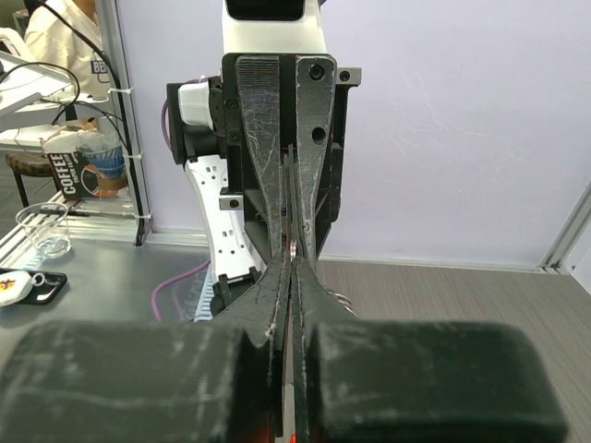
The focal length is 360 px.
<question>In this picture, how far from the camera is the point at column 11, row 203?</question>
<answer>2.168 meters.</answer>
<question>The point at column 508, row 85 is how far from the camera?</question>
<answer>0.678 meters.</answer>
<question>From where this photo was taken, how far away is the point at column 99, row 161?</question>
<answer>0.838 meters.</answer>
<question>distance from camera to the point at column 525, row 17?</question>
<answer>0.615 meters.</answer>
